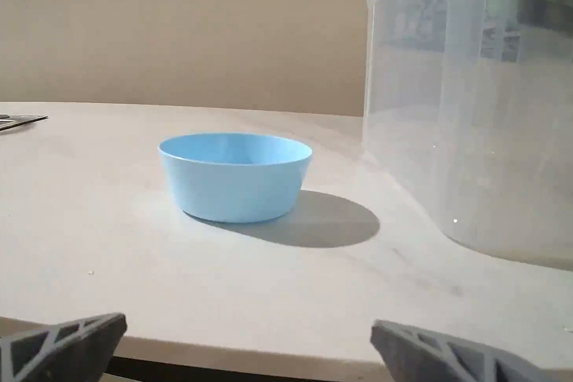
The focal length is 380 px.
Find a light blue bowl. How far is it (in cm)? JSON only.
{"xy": [225, 177], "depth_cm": 24.6}
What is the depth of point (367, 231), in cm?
27.4
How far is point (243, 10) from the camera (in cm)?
105.3
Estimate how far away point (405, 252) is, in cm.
24.3
